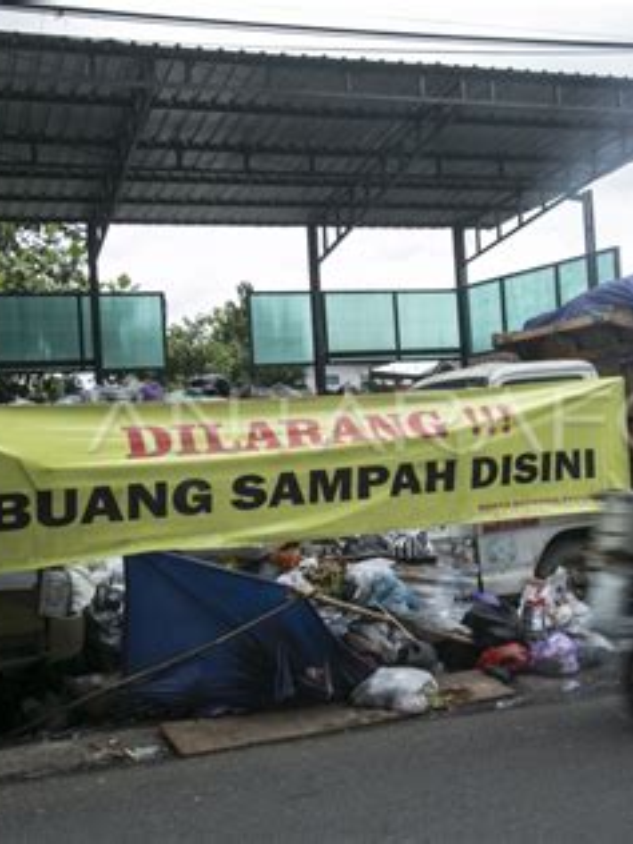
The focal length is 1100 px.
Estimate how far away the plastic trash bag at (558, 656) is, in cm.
771.9
